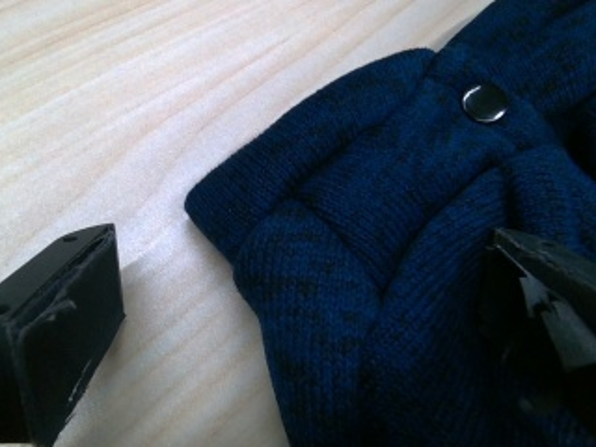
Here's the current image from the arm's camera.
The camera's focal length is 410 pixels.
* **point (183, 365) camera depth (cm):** 9.7
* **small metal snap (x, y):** (485, 103)
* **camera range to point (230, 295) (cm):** 10.6
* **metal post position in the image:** not found
